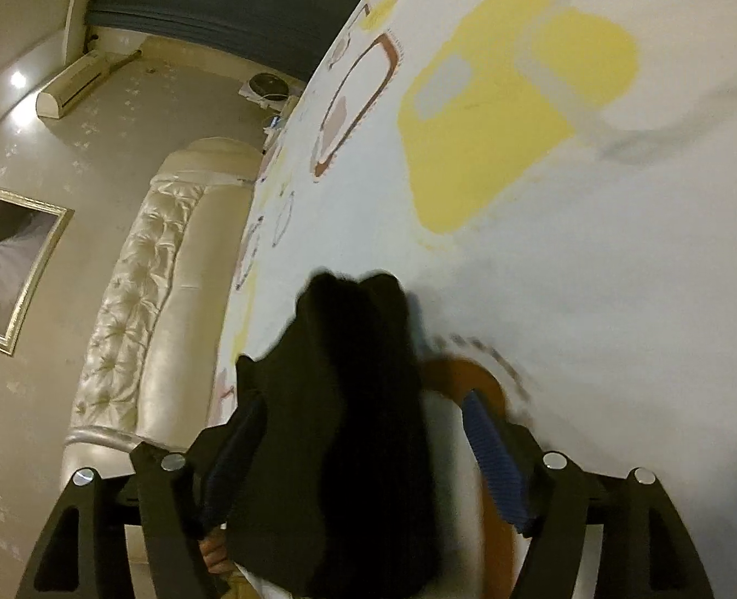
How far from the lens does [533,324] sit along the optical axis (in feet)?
0.394

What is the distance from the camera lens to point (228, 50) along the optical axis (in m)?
2.107

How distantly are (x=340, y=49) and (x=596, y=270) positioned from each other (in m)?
1.004

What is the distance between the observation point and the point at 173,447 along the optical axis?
2.886ft

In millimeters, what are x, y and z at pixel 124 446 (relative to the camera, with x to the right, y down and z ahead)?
(-793, 472, 804)

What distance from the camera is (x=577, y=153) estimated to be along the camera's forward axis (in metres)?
0.113

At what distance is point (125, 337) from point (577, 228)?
1362 mm

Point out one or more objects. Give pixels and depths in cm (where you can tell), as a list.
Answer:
- pants [354, 436]
- cream tufted headboard [147, 294]: 113.3 cm

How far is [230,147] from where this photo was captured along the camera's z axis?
163.6 centimetres

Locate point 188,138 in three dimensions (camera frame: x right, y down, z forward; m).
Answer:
(-1.231, -1.115, 1.881)

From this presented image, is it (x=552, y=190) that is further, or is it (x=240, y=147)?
(x=240, y=147)

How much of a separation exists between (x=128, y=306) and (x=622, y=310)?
4.706 feet

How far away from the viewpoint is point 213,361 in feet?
3.618

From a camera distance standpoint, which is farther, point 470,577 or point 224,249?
point 224,249

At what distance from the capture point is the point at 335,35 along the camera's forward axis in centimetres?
204.9

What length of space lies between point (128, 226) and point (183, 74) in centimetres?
179.6

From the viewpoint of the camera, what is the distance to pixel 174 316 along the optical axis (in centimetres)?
110.9
